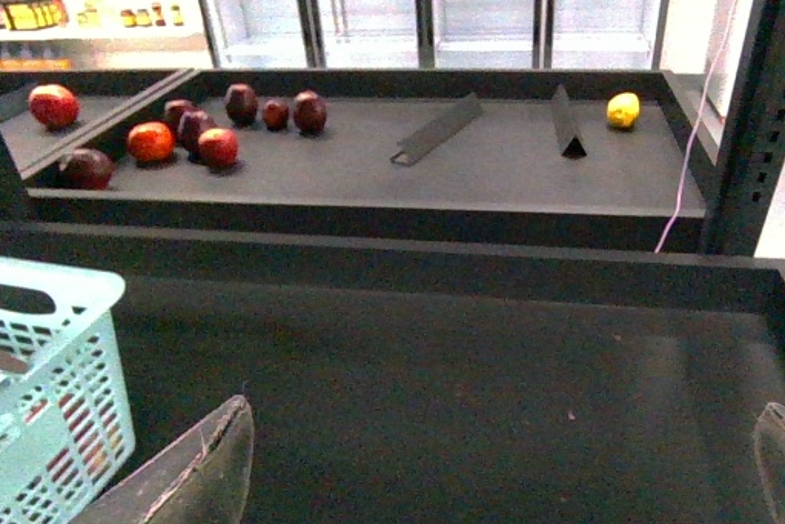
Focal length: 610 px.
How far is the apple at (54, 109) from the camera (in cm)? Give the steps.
Real size: about 10.3 cm
Endpoints: (54, 85), (54, 129)
Size in pixels = 129 - 85 = 44 px
Distance = focal length * real size / size in pixels = 610 * 10.3 / 44 = 142.8 cm
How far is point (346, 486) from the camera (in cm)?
57.3
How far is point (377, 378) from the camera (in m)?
0.69
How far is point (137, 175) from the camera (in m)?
1.19
